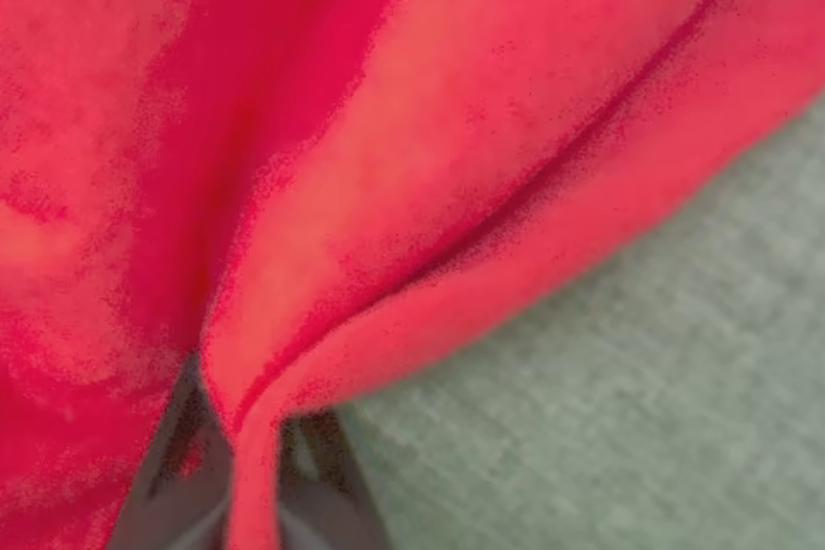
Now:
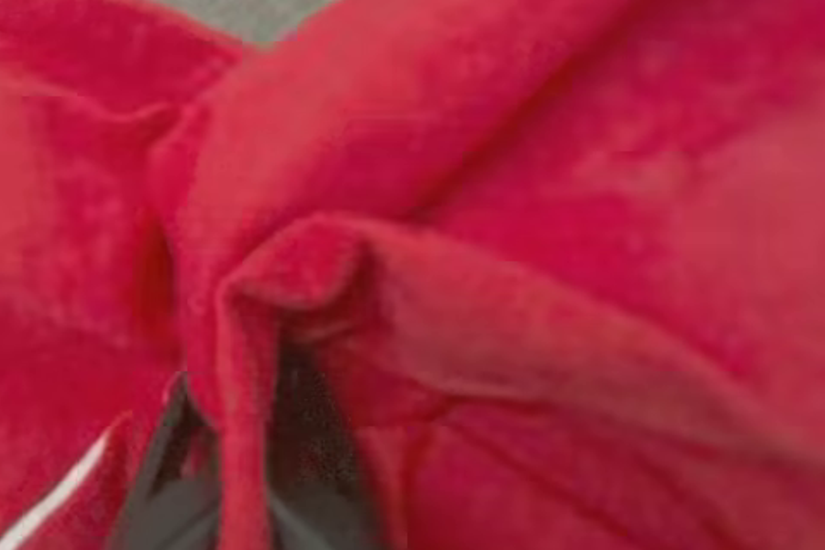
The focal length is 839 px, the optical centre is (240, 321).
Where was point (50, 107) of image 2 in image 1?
out of view
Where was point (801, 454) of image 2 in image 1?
out of view
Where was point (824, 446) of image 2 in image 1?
out of view
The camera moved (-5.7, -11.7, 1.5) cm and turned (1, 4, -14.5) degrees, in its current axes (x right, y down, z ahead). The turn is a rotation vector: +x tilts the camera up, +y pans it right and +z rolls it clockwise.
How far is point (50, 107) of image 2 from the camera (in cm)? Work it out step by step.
In image 1: out of view, so can't triangulate
Depth ~ 10.4 cm
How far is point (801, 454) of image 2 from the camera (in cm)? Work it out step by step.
In image 1: out of view, so can't triangulate
Depth ~ 9.1 cm
